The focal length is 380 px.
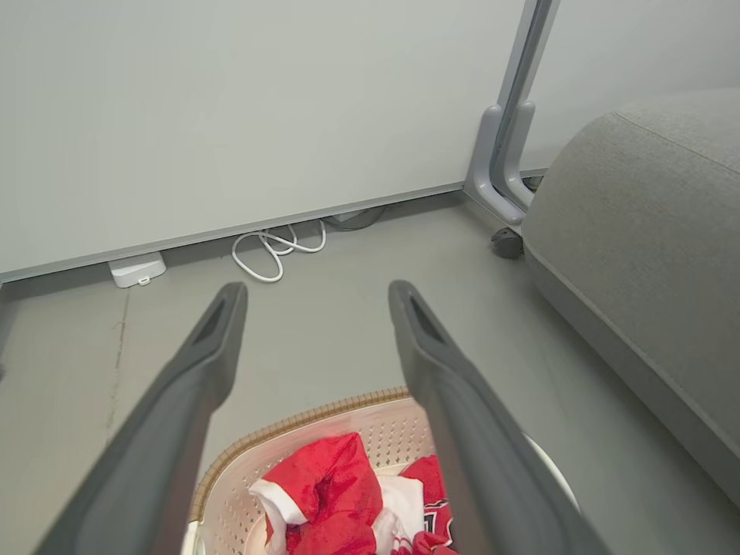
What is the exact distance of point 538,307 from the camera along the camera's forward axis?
0.70 meters

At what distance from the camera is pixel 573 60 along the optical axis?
74.0cm

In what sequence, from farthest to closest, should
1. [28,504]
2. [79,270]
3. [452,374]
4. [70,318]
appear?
[79,270] > [70,318] > [28,504] > [452,374]

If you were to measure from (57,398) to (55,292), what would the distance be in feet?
0.79

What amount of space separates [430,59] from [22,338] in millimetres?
827

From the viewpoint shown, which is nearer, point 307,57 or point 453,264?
point 307,57

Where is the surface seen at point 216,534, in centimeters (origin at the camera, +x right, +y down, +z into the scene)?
(-13.5, 22.8, 32.1)

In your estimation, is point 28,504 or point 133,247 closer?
point 28,504

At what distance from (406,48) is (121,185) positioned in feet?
1.65

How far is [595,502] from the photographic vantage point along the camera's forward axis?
47.8 cm

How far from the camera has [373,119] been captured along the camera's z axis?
25.70 inches

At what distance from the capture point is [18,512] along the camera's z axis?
0.40 meters

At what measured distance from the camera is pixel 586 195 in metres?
0.51

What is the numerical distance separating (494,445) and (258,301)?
0.64m

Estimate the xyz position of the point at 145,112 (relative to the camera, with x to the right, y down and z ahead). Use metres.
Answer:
(-0.320, -0.237, 0.495)

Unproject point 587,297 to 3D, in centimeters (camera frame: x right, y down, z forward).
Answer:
(29.3, 2.6, 53.9)

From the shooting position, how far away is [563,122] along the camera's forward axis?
84.5cm

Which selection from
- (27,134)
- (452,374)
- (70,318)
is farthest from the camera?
(70,318)

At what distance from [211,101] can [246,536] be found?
22.06 inches

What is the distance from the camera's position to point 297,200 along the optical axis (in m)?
0.70

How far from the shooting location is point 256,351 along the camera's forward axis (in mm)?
587

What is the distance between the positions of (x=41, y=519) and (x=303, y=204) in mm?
595

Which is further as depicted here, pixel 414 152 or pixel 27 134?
pixel 414 152
